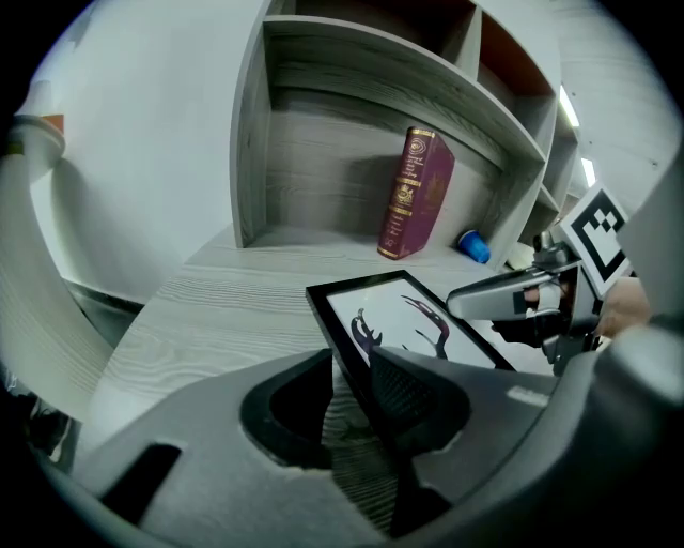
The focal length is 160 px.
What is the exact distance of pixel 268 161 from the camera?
26.1cm

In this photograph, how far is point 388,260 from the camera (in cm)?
28.5

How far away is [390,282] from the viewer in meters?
0.208

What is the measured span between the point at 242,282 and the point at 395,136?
378mm

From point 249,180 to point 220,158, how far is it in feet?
0.469

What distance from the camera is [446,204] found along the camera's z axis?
36.3 centimetres

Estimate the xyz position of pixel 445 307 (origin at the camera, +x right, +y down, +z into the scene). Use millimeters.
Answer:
(124, 44, 181)

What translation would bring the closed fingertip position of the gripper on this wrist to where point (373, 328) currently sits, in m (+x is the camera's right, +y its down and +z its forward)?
(0.017, -0.003, 0.031)

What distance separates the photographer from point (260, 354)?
10.8 cm

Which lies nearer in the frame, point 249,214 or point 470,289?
point 470,289

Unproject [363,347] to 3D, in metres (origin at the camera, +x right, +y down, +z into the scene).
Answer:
(0.014, 0.060, 0.122)

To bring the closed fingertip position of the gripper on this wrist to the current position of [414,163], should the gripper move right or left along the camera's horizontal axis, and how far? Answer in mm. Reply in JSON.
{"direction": "right", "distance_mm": 94}

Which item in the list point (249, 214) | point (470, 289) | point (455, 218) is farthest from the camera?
point (455, 218)

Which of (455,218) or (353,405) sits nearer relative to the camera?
(353,405)

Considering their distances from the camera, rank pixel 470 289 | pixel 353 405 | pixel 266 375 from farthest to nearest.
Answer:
pixel 470 289, pixel 353 405, pixel 266 375

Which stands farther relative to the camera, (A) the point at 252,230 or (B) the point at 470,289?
(A) the point at 252,230

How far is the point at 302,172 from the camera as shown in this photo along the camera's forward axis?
0.939 feet

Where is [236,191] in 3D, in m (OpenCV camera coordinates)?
(-0.145, -0.108, 0.176)

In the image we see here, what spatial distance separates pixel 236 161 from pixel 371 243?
0.274 m

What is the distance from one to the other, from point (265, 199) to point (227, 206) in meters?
0.096

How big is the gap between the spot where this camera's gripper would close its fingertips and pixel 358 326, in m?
0.030

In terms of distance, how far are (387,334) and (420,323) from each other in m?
0.044

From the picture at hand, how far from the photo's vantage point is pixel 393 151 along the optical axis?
0.283 meters

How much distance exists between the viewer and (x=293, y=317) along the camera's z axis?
0.145 meters

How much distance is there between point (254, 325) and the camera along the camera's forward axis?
0.419 ft

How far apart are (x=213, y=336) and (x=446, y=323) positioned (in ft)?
0.756

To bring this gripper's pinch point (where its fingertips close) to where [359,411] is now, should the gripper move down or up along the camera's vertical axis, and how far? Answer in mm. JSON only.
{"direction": "down", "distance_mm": 39}
